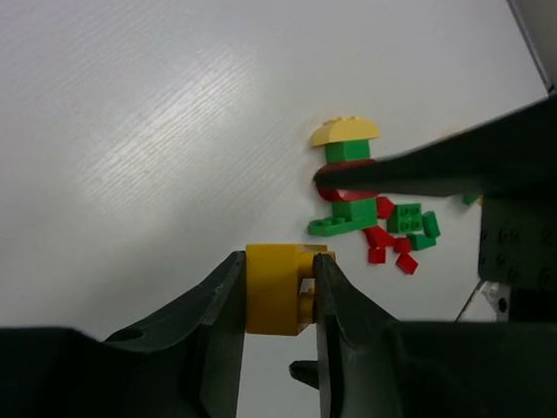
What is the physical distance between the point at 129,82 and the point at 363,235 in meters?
0.262

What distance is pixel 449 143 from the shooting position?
122mm

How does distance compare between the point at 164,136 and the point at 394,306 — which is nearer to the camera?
the point at 164,136

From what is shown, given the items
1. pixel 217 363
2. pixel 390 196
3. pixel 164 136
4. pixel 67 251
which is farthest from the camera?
pixel 390 196

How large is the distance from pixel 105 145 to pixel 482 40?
47.4cm

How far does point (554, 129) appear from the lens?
100mm

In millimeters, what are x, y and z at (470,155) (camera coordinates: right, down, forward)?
(59, -16, 117)

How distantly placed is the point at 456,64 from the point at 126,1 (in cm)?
37.8

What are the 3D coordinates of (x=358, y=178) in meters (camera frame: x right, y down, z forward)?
(0.030, -0.011, 0.144)

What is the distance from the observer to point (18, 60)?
0.893 feet

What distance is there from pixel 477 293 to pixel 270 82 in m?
0.378

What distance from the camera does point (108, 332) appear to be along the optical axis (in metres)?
0.301

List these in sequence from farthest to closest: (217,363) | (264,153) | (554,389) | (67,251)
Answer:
(264,153) > (67,251) > (217,363) > (554,389)

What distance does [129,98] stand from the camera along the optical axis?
305 mm

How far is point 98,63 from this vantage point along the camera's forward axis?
29.4 cm

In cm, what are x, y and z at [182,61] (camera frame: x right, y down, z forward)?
(-7.7, -12.0, 32.3)

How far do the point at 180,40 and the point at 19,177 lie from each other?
15.9 cm

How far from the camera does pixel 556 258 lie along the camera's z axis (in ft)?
0.403

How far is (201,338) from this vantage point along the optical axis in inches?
3.02

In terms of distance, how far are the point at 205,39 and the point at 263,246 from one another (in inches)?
10.06

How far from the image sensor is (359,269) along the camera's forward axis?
1.351 feet

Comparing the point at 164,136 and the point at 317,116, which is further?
the point at 317,116

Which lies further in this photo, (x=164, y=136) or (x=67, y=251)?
(x=164, y=136)
